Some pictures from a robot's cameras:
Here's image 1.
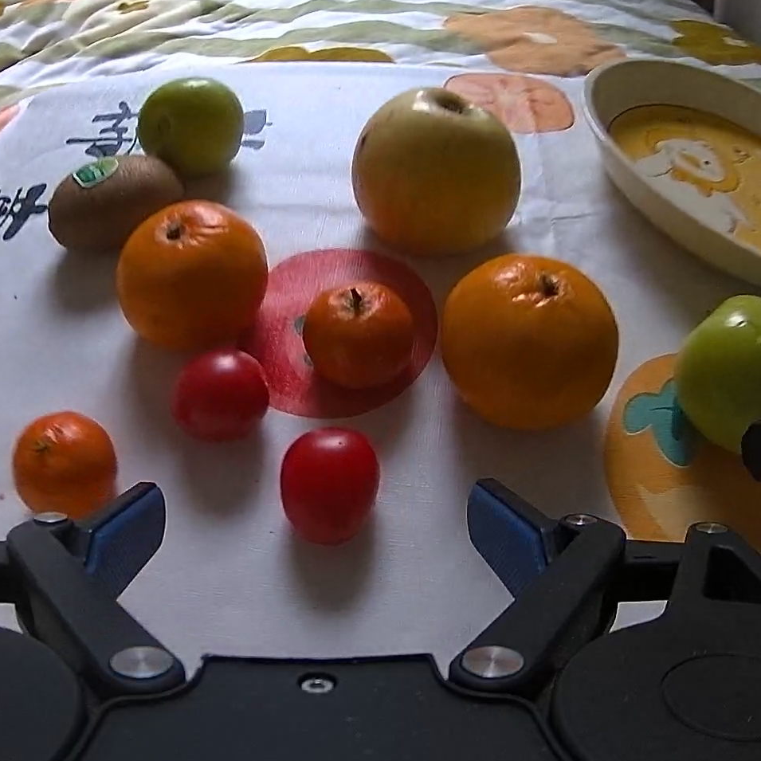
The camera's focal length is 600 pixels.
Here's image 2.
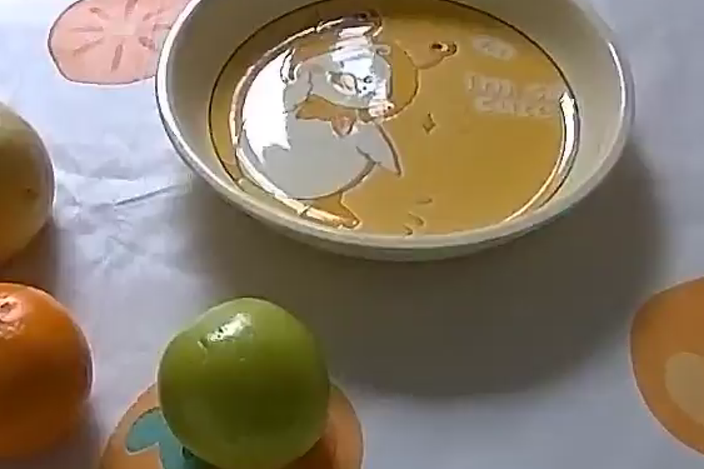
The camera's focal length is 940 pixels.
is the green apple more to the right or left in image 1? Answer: right
